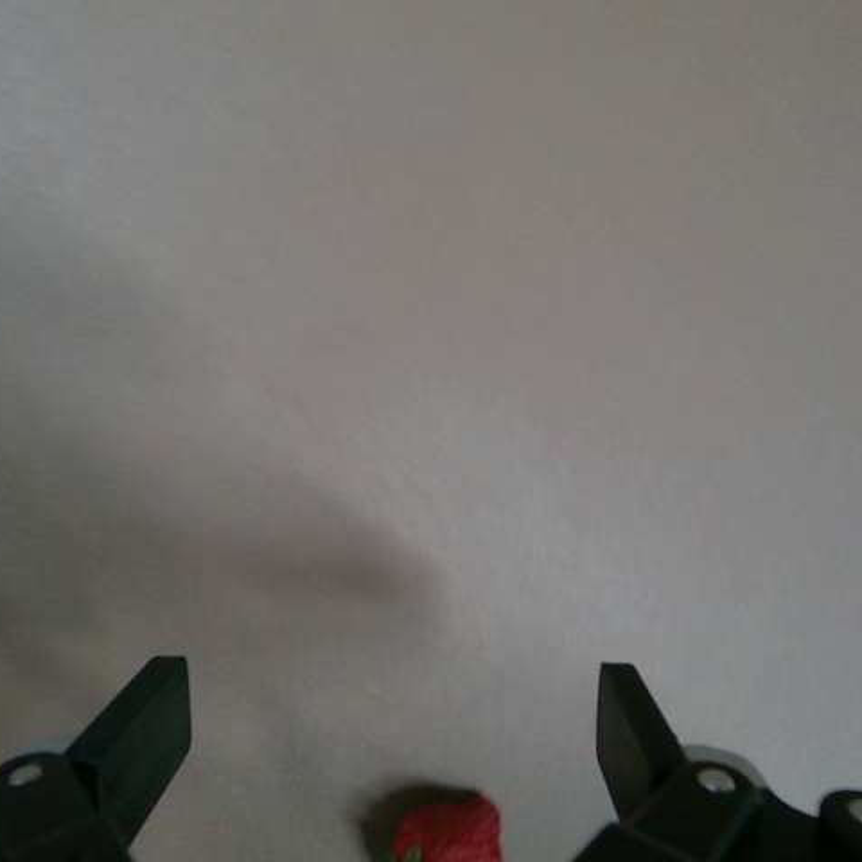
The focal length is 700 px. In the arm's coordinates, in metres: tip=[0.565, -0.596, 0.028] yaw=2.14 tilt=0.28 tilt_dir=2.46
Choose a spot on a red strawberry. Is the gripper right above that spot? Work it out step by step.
Red strawberry: pixel (442, 830)
Spot straight below the gripper: (370, 657)
Gap right in the picture ≈ 0.017 m
Gap up in the picture ≈ -0.045 m
Picture right, in the arm's axes = (cos(yaw), sin(yaw)) = (cos(2.14), sin(2.14)) = (-0.539, 0.842)
Picture up, in the arm's axes = (-sin(yaw), cos(yaw)) = (-0.842, -0.539)
Move = gap right × picture right + gap up × picture up = 0.017 × (-0.539, 0.842) + (-0.045) × (-0.842, -0.539) = (0.029, 0.039) m
Target = tip + move = (0.565, -0.596) + (0.029, 0.039) = (0.594, -0.557) m
Length of the move = √(0.029² + 0.039²) = 0.049 m
Lined up (within 0.02 m)? 0.049 ≥ 0.02, so no
